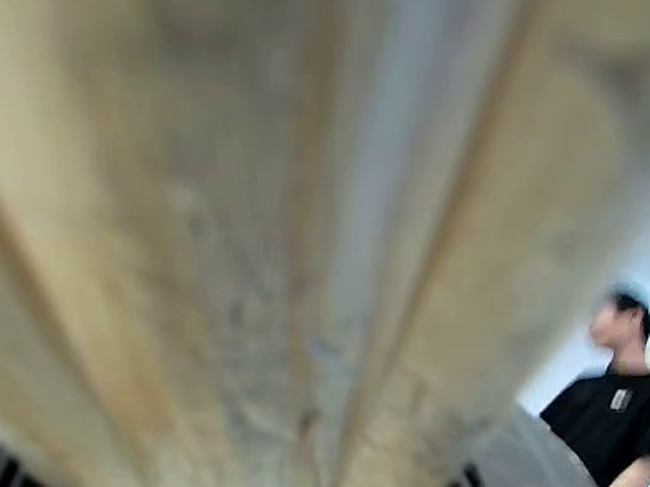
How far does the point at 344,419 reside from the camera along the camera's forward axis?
5.2cm

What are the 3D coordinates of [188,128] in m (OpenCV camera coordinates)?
(-0.011, -0.009, 0.038)

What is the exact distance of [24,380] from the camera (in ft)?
0.14

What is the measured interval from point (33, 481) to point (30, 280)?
29 millimetres

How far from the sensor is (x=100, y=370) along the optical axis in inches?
1.76

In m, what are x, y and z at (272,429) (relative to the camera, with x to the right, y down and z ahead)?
(-0.005, 0.019, 0.050)

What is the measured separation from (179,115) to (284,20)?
0.01 meters

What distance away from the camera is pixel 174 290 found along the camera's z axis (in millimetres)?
42

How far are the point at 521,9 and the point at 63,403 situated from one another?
0.171 feet

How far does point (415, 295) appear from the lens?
47mm

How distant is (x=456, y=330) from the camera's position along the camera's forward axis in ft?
0.16

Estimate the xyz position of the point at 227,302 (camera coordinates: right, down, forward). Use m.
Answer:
(-0.009, 0.005, 0.043)

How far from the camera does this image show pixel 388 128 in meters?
0.04

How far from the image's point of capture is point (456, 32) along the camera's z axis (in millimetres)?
40

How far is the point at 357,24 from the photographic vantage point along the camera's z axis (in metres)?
0.04

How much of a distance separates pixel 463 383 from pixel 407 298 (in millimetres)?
14

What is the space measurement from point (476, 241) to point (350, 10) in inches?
0.82
